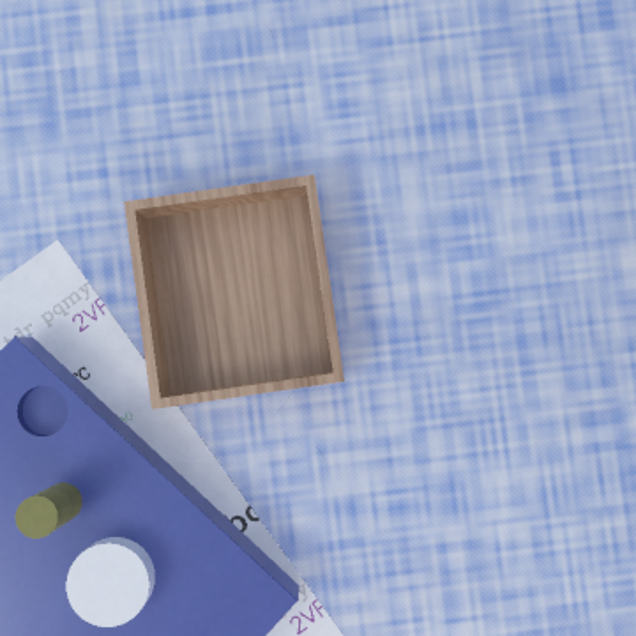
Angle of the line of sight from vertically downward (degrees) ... 2 deg
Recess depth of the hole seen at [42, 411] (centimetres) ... 0.8 centimeters
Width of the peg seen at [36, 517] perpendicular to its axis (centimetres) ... 2.0 centimeters
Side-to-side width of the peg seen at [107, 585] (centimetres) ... 4.1 centimeters
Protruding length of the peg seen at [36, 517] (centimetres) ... 3.7 centimeters
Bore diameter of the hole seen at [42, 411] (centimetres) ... 2.7 centimeters
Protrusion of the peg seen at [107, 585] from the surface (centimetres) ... 1.4 centimeters
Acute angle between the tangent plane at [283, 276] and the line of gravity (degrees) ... 90 deg
